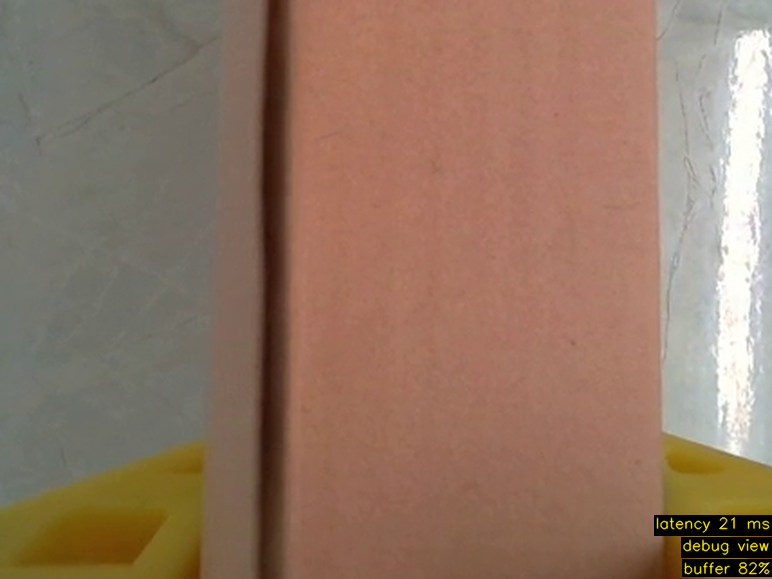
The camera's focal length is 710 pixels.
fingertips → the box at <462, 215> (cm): 4.7
